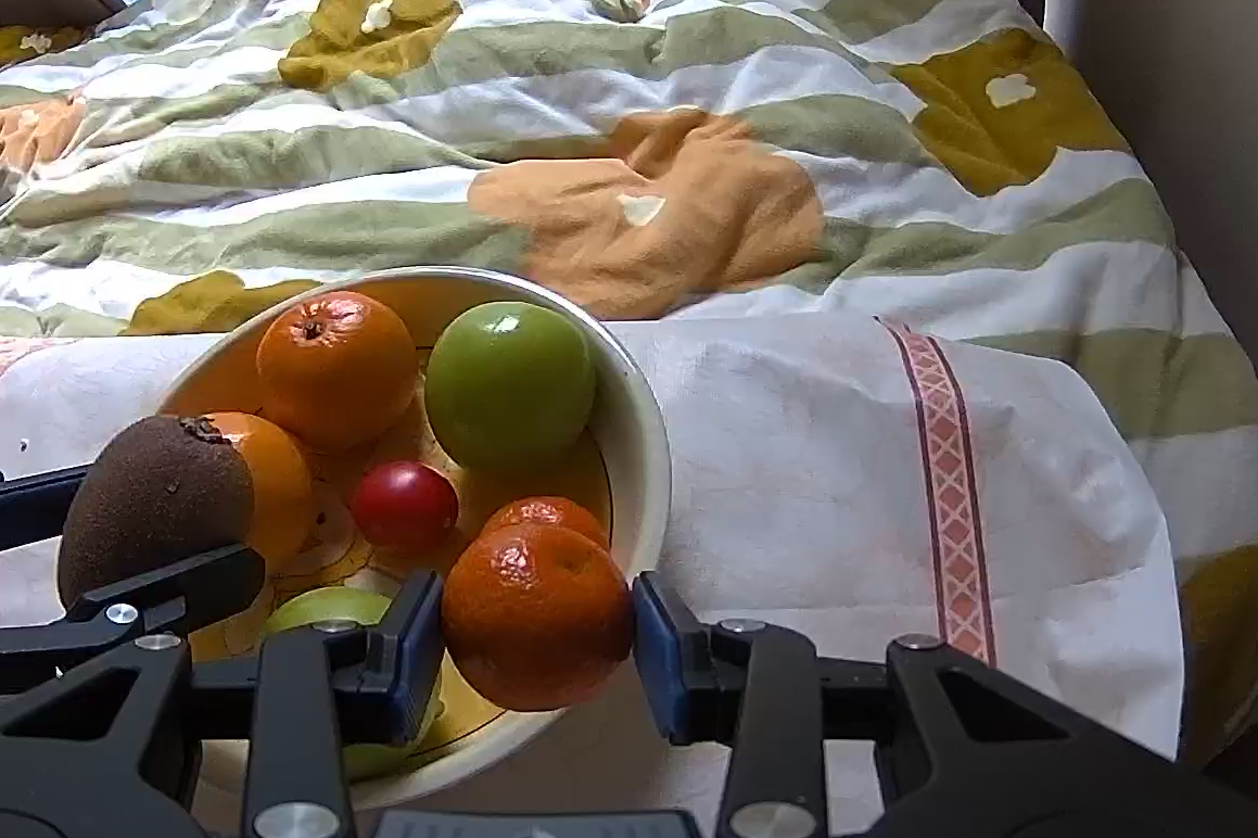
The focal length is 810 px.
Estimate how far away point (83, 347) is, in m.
0.40
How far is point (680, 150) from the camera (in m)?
0.67
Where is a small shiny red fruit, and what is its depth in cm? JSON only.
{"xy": [404, 503], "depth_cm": 24.5}
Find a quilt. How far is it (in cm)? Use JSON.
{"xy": [413, 89], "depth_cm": 78.0}
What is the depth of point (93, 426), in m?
0.34
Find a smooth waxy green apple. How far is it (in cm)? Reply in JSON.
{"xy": [511, 383], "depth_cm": 24.4}
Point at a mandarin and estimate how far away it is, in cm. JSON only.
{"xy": [536, 614], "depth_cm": 12.6}
